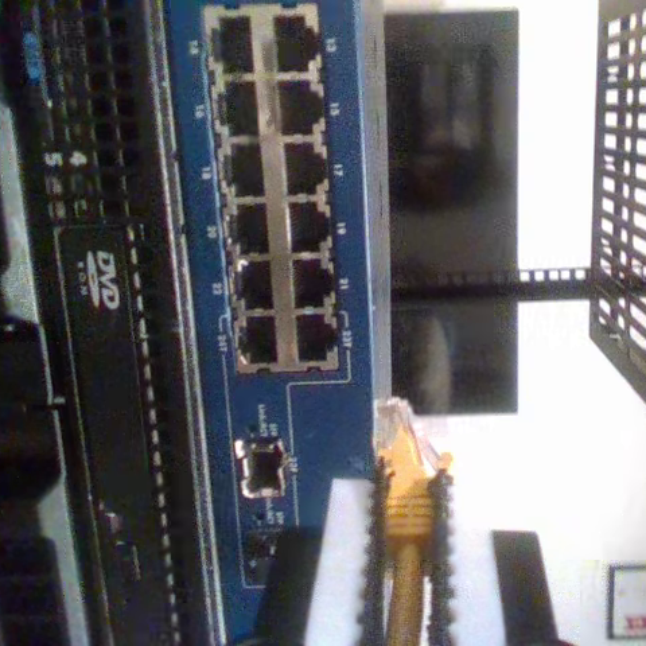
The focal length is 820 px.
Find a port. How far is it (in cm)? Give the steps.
Pixel: (302, 104)
Edge pixels: (301, 81), (301, 133)
Apparent size = 133 - 81 = 52 px
Actual size ~ 1.2 cm
Distance = focal length * actual size / apparent size = 820 * 1.2 / 52 = 18.9 cm
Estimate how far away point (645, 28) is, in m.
0.497
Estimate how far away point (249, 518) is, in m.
0.221
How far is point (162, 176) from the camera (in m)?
0.187
